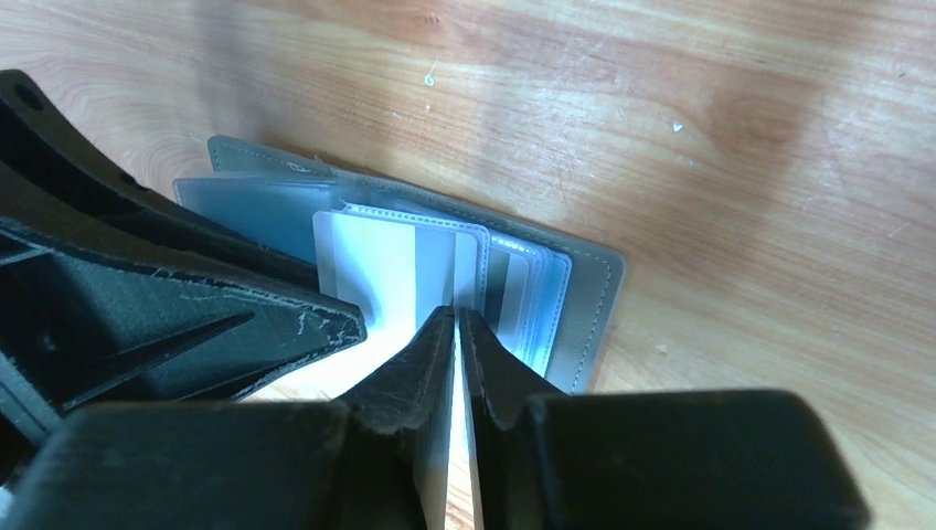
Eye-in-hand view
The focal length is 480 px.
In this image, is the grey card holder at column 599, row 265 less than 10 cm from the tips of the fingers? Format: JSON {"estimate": true}
